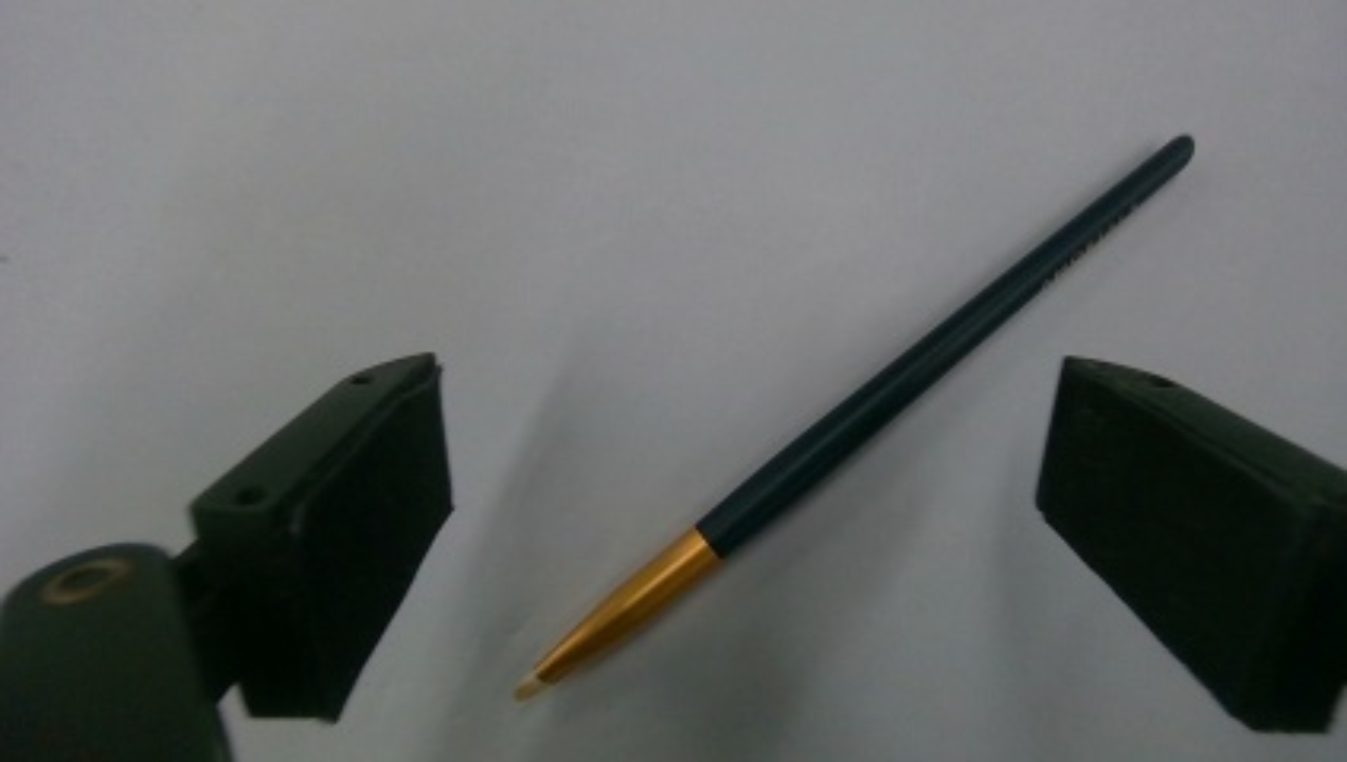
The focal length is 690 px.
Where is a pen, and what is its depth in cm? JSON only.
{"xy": [887, 395], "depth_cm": 11.7}
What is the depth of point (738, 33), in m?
0.13
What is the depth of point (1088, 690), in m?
0.11
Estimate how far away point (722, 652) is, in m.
0.12
